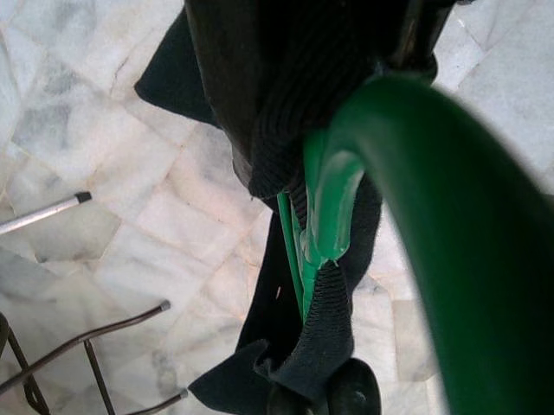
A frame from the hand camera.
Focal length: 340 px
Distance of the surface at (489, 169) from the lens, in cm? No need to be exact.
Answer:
4 cm
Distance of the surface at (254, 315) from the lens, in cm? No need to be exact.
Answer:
27 cm
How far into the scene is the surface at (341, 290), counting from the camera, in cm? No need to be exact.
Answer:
13 cm
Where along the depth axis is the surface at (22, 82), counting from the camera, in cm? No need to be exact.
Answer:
79 cm
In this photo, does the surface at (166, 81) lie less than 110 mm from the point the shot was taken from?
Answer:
no
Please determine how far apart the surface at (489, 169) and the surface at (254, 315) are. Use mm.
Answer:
242 mm
